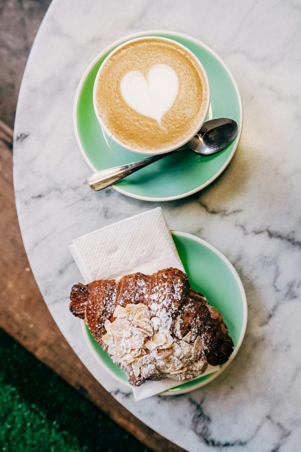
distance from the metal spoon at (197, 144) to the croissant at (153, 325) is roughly sixteen centimetres
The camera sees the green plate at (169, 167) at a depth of forty-four centimetres.
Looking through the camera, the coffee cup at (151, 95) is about forty centimetres away.
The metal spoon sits forty-three centimetres from the camera.
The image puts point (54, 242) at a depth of forty-six centimetres.
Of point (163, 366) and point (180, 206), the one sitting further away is point (180, 206).
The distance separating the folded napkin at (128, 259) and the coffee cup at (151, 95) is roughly fourteen centimetres.
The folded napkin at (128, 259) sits forty-two centimetres from the camera.
